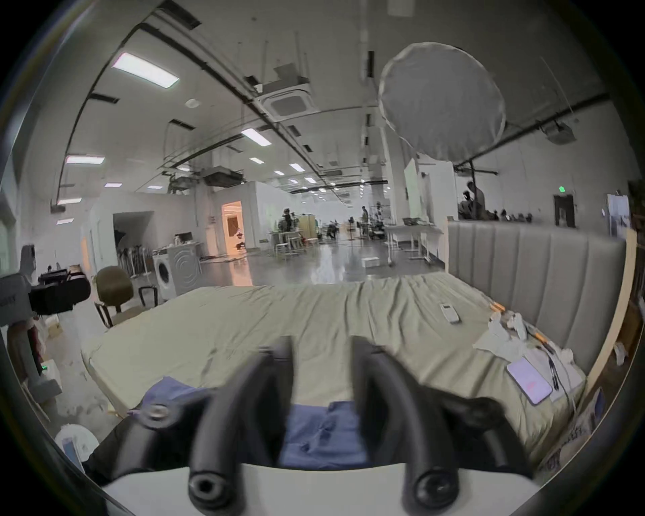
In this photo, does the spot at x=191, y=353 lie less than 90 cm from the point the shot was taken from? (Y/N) Y
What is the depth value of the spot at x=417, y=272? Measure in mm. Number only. 2855
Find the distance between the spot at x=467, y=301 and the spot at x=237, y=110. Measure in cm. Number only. 726.3
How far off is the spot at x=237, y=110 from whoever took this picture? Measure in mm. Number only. 4614
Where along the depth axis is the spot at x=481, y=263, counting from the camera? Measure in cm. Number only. 73.1
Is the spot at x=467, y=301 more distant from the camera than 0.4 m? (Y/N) Y
